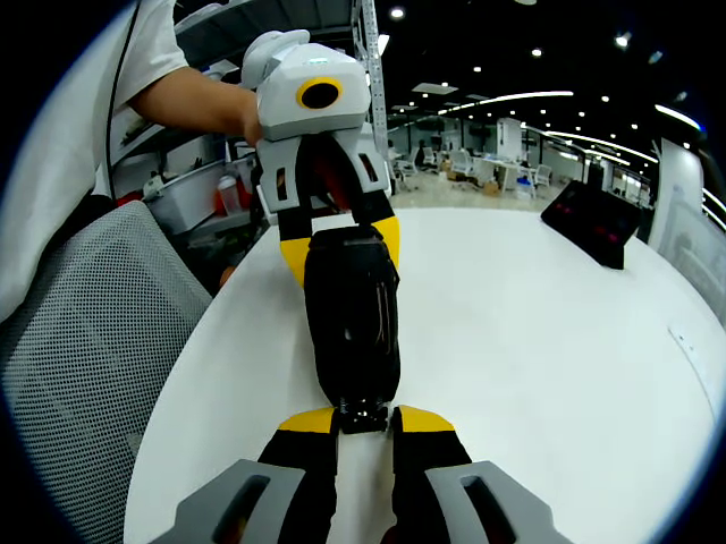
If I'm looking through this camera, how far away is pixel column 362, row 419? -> 11.3 cm
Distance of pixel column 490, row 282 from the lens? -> 22.4 cm
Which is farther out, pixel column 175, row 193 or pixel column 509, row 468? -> pixel column 175, row 193
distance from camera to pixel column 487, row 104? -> 391.2 cm
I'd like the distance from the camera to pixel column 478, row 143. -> 457.7 cm
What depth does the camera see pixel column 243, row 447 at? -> 10.4 cm
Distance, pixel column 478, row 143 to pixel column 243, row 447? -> 636.2 cm
